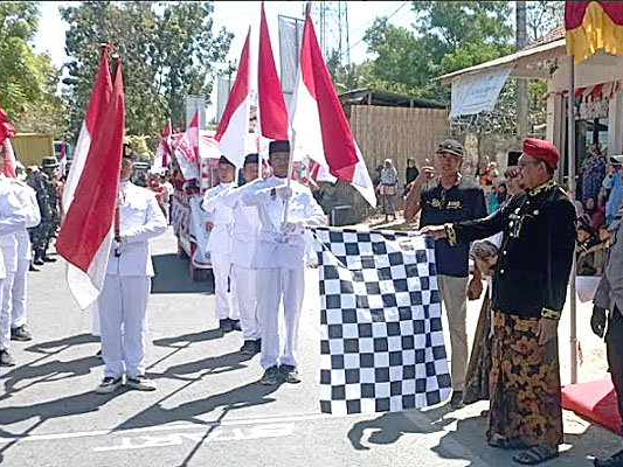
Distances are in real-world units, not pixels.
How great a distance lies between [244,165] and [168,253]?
9.09 meters

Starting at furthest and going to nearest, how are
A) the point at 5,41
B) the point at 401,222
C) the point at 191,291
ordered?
the point at 5,41 > the point at 401,222 > the point at 191,291

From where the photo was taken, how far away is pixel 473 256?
590 cm

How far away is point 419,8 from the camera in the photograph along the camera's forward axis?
1806 inches

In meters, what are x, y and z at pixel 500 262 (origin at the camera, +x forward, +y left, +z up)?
(5.30, -1.20, -0.18)

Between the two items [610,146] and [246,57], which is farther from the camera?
[610,146]

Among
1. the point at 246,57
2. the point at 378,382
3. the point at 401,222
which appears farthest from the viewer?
the point at 401,222

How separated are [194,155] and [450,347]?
8516 mm

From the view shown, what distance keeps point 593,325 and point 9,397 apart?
448 cm

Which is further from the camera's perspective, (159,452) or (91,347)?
(91,347)

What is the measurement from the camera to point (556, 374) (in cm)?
516

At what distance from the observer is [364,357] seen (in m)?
5.23

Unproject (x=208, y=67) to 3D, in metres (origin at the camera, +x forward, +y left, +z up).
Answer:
(46.29, 5.64, 9.14)

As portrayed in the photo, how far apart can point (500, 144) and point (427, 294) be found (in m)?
18.8

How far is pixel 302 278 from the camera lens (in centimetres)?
714

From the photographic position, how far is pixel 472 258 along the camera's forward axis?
6089 mm

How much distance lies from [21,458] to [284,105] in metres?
3.73

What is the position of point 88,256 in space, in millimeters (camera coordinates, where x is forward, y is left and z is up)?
(6158, 1623, -166)

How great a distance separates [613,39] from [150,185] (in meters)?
14.2

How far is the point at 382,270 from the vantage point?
17.8ft

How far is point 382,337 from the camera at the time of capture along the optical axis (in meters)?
5.29

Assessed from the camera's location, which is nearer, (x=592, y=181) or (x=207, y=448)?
(x=207, y=448)

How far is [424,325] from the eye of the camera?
17.8 ft
